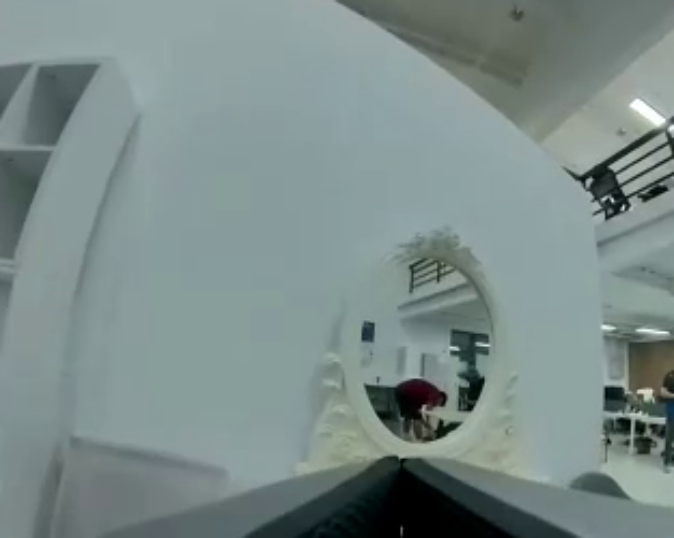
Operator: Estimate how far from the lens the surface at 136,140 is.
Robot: It's roughly 1003 millimeters from the lens.
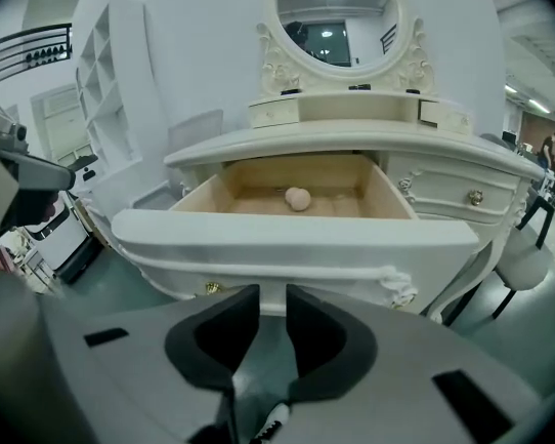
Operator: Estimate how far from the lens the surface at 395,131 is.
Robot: It's roughly 184 millimeters from the lens.
